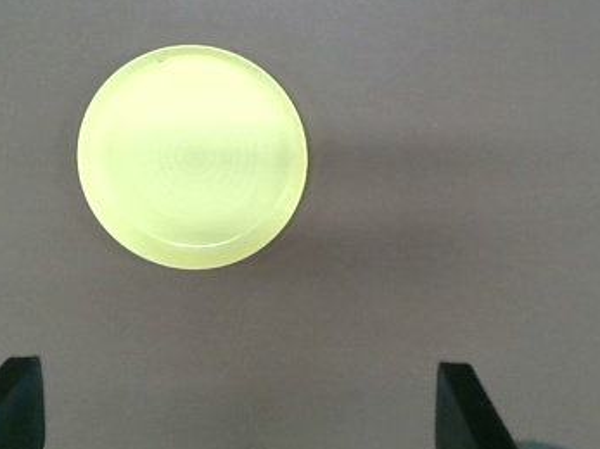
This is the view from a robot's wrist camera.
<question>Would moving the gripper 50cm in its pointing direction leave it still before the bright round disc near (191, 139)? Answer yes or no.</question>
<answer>no</answer>
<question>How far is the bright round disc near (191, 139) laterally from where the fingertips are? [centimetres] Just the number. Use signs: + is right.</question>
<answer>-6.7</answer>
